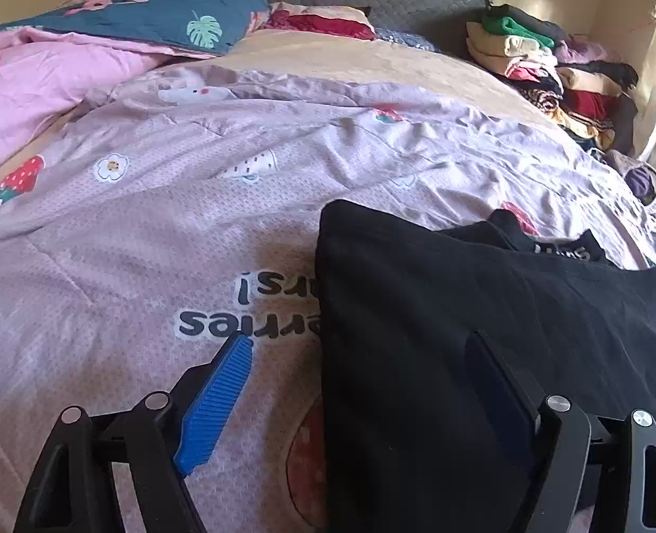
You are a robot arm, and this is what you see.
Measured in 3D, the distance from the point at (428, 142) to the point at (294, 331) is 33.8 centimeters.
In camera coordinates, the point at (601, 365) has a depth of 16.6 centimeters.
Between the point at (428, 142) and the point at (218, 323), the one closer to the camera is the point at (218, 323).
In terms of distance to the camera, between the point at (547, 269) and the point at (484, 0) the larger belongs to the point at (484, 0).
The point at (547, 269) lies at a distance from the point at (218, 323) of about 26.4 centimeters.
